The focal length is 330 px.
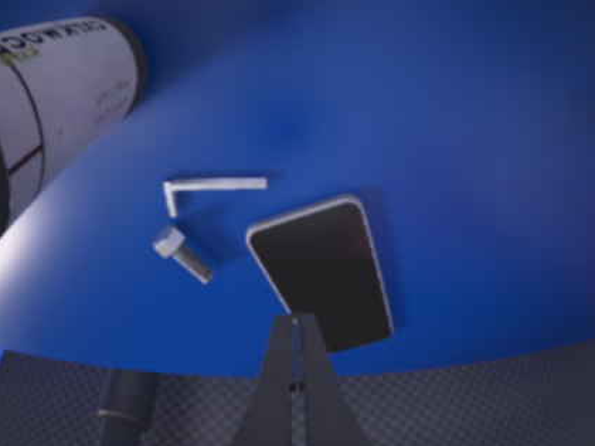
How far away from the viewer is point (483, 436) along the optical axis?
490 mm

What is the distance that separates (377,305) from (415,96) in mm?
160

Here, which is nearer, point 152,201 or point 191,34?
point 191,34

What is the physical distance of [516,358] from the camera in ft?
2.117

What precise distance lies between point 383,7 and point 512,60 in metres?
0.083

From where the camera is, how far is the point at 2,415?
0.424 metres

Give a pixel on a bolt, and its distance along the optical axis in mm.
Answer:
(182, 252), 204 mm

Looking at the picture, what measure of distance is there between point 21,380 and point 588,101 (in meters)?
1.029

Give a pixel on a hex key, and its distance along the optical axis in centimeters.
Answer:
[206, 184], 18.4 centimeters

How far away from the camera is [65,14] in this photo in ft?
0.397

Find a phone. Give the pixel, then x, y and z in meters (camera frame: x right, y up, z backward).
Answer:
(326,269), at (0.020, -0.032, -0.225)

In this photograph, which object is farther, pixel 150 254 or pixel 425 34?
pixel 150 254

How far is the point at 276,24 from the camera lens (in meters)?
0.141

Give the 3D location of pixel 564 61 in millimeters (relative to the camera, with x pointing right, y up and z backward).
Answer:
(169, 109, -143)

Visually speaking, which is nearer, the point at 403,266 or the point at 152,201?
the point at 152,201

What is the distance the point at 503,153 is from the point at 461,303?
14.9cm

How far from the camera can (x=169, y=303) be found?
0.251 meters

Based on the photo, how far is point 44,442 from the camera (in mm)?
410

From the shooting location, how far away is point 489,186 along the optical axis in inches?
7.81

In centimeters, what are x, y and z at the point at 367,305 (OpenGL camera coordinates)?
(5.6, -6.4, -24.9)
